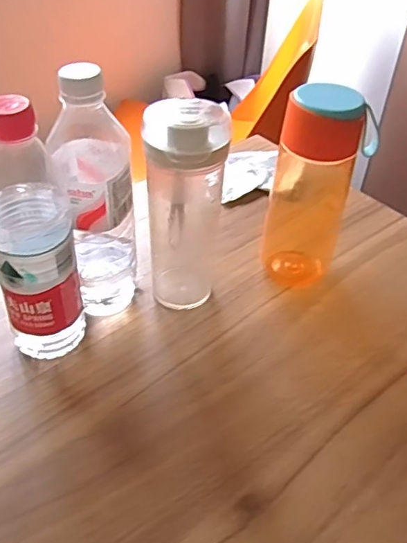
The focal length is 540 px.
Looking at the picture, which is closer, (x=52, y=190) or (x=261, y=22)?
(x=52, y=190)

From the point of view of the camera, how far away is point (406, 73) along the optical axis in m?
1.27

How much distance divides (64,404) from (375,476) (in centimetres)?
24.0

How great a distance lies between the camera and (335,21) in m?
1.41

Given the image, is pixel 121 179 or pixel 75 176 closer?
pixel 121 179

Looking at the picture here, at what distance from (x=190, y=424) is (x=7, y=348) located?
176 millimetres

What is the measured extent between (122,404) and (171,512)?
3.65 inches

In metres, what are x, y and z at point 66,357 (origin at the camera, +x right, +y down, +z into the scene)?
(-0.120, 0.075, 0.466)

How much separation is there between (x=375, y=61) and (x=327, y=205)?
1004mm

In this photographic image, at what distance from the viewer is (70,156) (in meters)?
0.45

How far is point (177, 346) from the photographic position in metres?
0.48

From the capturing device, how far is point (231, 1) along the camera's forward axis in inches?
60.52

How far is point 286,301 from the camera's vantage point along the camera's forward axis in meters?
0.53

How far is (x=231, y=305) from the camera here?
0.52 meters

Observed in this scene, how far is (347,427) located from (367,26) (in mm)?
1223

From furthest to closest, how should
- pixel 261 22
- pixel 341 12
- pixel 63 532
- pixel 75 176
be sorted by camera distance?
pixel 261 22 → pixel 341 12 → pixel 75 176 → pixel 63 532

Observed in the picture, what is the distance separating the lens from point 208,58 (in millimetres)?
1680

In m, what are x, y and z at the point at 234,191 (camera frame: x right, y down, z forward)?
(0.038, -0.098, 0.651)

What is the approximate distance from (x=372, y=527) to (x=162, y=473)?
14.5 centimetres

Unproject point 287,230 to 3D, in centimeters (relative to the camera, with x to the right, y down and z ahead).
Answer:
(8.3, -4.2, 53.9)

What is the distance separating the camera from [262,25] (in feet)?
5.11

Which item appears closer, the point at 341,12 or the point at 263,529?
the point at 263,529

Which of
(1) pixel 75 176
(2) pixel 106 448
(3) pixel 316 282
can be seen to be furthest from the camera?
(3) pixel 316 282
